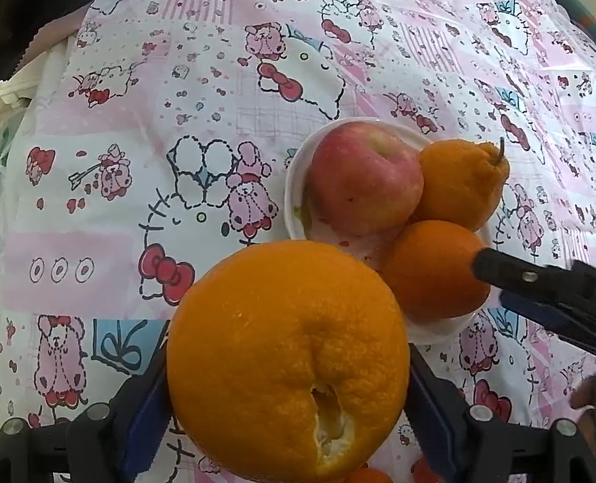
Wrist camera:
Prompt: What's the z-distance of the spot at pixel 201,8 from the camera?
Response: 29.9 cm

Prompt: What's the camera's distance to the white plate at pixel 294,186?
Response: 23.3 cm

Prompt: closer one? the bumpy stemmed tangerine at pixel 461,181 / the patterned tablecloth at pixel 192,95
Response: the bumpy stemmed tangerine

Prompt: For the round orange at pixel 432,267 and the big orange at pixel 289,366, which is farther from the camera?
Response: the round orange

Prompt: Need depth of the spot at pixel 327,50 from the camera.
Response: 33.5 cm

